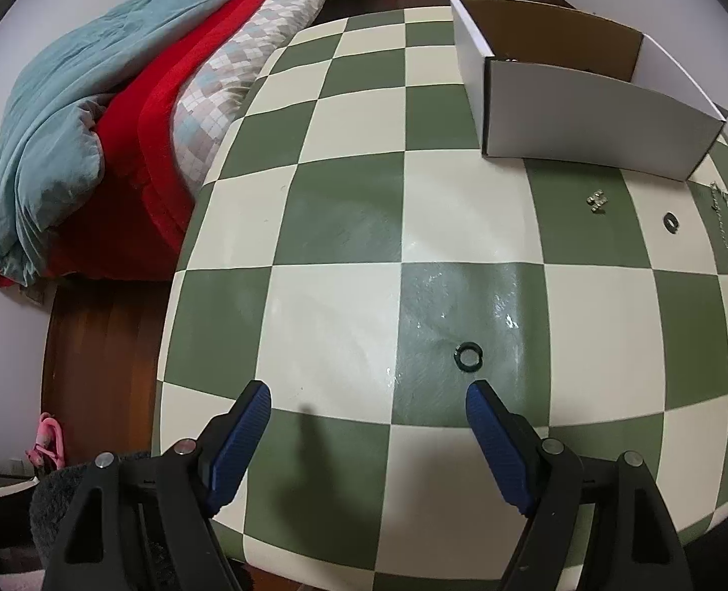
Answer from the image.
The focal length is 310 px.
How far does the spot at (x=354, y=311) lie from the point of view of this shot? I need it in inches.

It's roughly 6.0 in from the lens.

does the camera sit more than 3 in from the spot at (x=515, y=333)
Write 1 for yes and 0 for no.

1

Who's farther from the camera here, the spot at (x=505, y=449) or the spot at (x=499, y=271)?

Probably the spot at (x=499, y=271).

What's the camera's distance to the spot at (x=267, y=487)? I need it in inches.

The camera is 5.2 in from the spot at (x=267, y=487).

